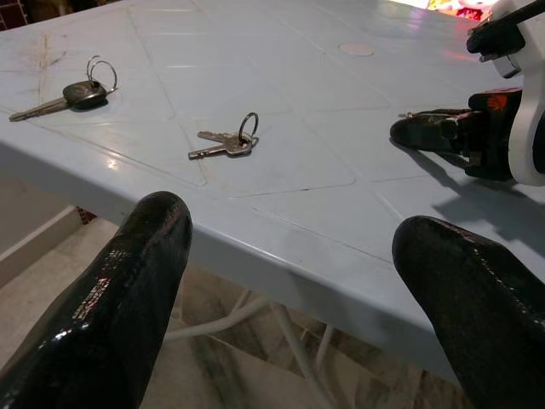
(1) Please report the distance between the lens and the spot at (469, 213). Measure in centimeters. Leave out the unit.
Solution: 24.9
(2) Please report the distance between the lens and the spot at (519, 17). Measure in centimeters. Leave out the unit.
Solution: 18.6
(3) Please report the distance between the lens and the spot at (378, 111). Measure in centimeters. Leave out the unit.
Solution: 35.5
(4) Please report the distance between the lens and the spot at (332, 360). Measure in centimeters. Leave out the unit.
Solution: 87.8
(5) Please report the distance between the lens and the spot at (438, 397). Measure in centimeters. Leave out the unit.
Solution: 83.8
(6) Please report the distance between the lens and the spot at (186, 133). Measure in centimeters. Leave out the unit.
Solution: 29.3
